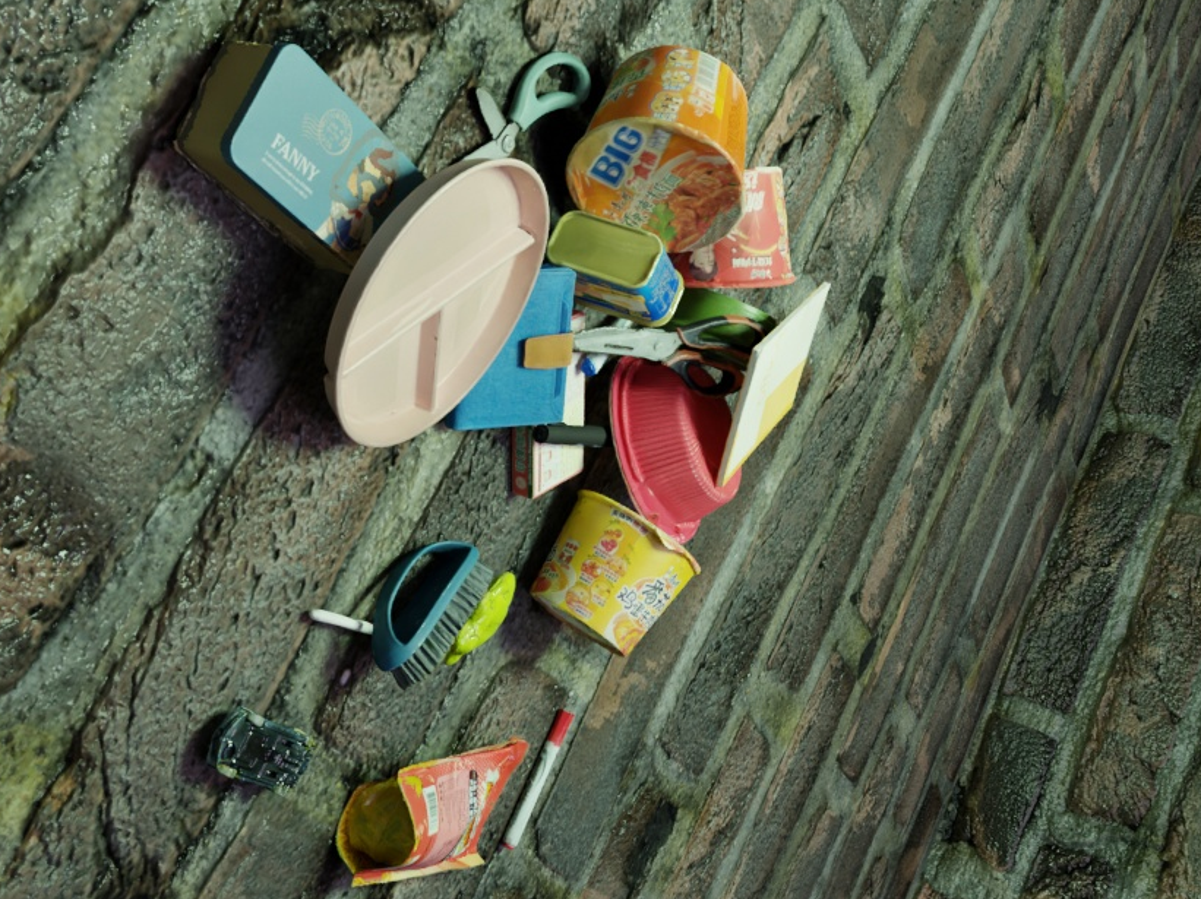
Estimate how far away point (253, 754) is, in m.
0.97
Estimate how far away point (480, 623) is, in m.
1.14
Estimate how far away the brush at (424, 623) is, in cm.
107.9
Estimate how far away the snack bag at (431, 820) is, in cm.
118.3
